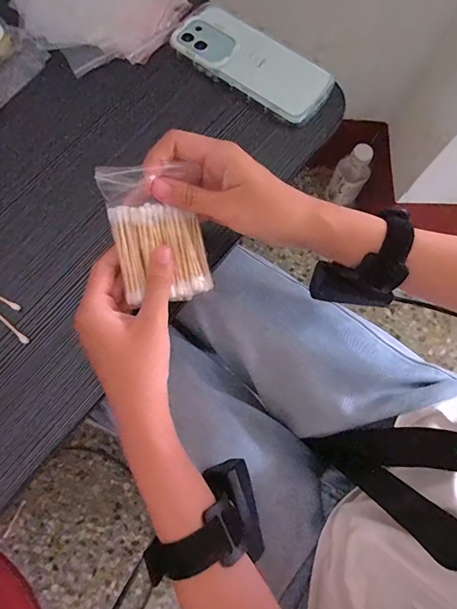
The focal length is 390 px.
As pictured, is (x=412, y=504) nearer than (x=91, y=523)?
Yes

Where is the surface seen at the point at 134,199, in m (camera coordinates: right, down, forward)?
(-0.067, -0.075, 0.275)

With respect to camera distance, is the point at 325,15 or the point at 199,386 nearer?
the point at 199,386

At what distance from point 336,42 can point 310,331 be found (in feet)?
1.950

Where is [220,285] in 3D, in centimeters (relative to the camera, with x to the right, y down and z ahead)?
(-0.8, -1.8, 37.0)

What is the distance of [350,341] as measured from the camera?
377mm

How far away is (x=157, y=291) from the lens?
0.893 ft

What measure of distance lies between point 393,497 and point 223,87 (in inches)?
15.97

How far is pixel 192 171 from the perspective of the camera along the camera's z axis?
0.297 meters

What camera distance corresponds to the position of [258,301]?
36.8cm

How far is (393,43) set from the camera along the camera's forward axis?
635mm

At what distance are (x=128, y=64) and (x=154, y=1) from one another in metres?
0.077

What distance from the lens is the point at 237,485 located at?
0.307 metres

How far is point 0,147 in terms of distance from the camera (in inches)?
15.10

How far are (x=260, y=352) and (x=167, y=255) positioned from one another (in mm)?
148

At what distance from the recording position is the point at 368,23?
63.0 centimetres

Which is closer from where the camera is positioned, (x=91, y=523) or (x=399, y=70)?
(x=399, y=70)

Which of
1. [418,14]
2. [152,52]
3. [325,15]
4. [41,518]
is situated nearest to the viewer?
[152,52]

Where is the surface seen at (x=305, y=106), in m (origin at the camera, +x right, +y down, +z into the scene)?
(0.077, -0.198, 0.385)

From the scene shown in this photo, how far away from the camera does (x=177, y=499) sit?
245mm

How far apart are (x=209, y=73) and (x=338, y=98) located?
13.5cm

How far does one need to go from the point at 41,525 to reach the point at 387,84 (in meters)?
1.041

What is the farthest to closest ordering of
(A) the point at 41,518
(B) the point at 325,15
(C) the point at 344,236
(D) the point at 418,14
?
1. (A) the point at 41,518
2. (B) the point at 325,15
3. (D) the point at 418,14
4. (C) the point at 344,236
